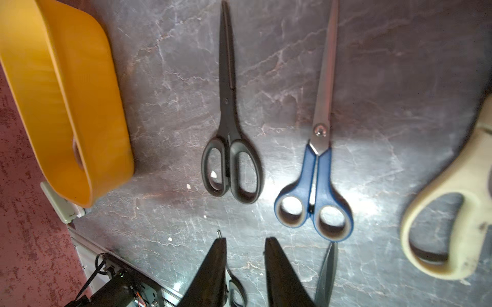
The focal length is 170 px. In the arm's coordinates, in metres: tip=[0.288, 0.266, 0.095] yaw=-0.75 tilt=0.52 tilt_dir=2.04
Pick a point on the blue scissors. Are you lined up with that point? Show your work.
Blue scissors: pixel (318, 149)
Spot straight below the gripper: (285, 183)
Offset right in the picture ≈ 0.025 m
Offset up in the picture ≈ 0.037 m
Picture right, in the arm's axes = (cos(yaw), sin(yaw)) = (cos(-0.75), sin(-0.75)) = (0.732, -0.682)
Picture up, in the arm's axes = (-sin(yaw), cos(yaw)) = (0.682, 0.732)
Move = offset right × picture right + offset up × picture up = 0.025 × (0.732, -0.682) + 0.037 × (0.682, 0.732) = (0.044, 0.010) m
Target = tip + move = (0.288, 0.266) + (0.044, 0.010) = (0.332, 0.276) m
Length of the move = √(0.044² + 0.010²) = 0.045 m
Lined up (within 0.02 m)? 0.045 ≥ 0.02, so no
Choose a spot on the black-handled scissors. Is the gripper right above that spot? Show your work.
Black-handled scissors: pixel (228, 142)
Spot straight below the gripper: (285, 183)
Offset right in the picture ≈ -0.060 m
Offset up in the picture ≈ 0.033 m
Picture right, in the arm's axes = (cos(yaw), sin(yaw)) = (cos(-0.75), sin(-0.75)) = (0.732, -0.682)
Picture up, in the arm's axes = (-sin(yaw), cos(yaw)) = (0.682, 0.732)
Move = offset right × picture right + offset up × picture up = -0.060 × (0.732, -0.682) + 0.033 × (0.682, 0.732) = (-0.021, 0.065) m
Target = tip + move = (0.288, 0.266) + (-0.021, 0.065) = (0.267, 0.331) m
Length of the move = √((-0.021)² + 0.065²) = 0.068 m
Lined up (within 0.02 m)? 0.068 ≥ 0.02, so no
